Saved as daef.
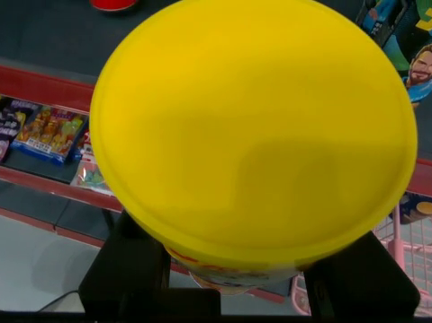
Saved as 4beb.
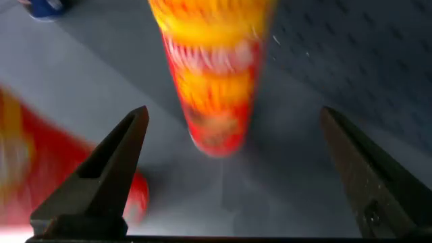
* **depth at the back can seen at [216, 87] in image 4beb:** 14.9 cm
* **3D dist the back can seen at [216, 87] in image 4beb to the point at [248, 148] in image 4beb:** 13.9 cm
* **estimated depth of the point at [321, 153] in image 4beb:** 26.7 cm
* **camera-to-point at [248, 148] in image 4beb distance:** 27.1 cm
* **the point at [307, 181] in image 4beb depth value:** 25.2 cm
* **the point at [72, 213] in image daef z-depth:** 112.1 cm
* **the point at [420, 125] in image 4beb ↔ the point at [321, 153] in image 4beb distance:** 10.8 cm
